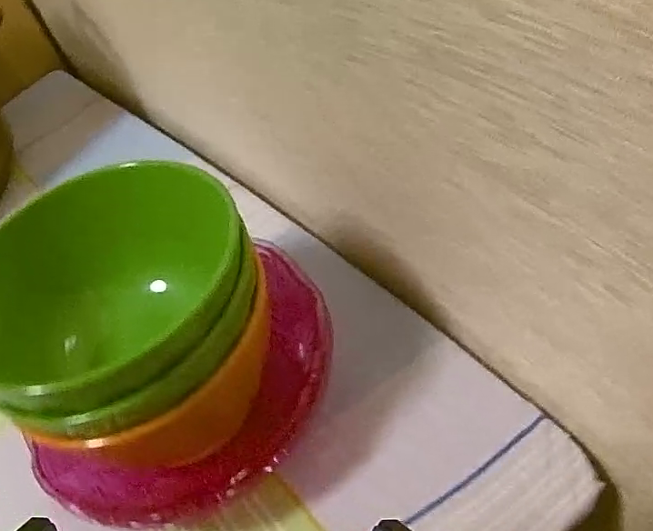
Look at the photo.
How much is the distance from the pink plate seen at column 296, row 376 to the spot at pixel column 466, row 35?

18.6 cm

What is the Euclidean distance between the spot at pixel column 532, row 167 and the spot at pixel column 518, row 525?

16.6 cm

Of the spot at pixel column 532, row 167 and the pink plate seen at column 296, row 376, which sits deeper in the scene?

The pink plate seen at column 296, row 376

how far is it the spot at pixel column 251, row 205 to the spot at pixel column 57, row 226

18.6 cm

nearer the camera? the spot at pixel column 251, row 205 or the spot at pixel column 57, row 226

The spot at pixel column 57, row 226

How far off is the spot at pixel column 449, row 165 from the spot at pixel column 371, row 76?

5.0 cm

How far off is the spot at pixel column 466, row 35 from whoever took this picture?

21.9 cm

In this picture, how far from the camera is the spot at pixel column 371, row 76?

28.8 cm

